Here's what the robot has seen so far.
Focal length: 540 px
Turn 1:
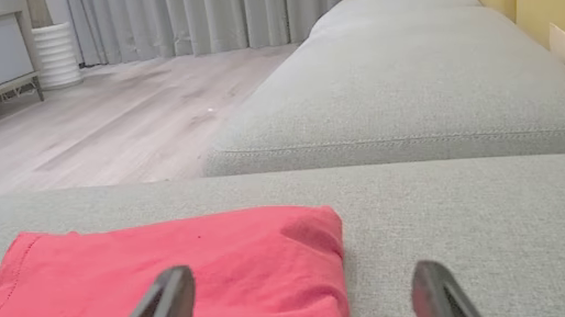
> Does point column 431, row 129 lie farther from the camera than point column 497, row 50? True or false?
false
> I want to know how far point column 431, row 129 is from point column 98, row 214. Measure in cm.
40.9
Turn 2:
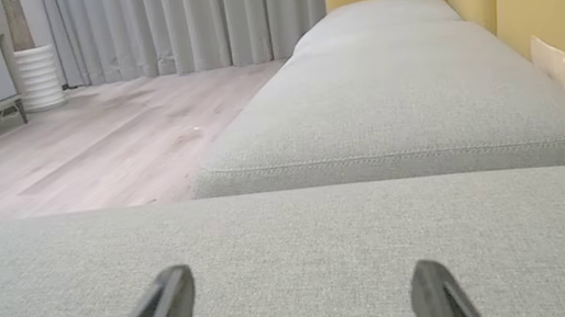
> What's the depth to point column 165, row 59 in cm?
416.9
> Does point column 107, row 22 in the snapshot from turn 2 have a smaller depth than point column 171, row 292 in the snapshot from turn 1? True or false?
false
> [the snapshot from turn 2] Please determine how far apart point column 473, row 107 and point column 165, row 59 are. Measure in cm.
367.7
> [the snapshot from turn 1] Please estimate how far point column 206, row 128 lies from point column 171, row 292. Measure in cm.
207.1
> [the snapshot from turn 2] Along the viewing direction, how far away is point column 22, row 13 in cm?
353.1
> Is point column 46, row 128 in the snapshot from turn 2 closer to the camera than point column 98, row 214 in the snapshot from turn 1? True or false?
false
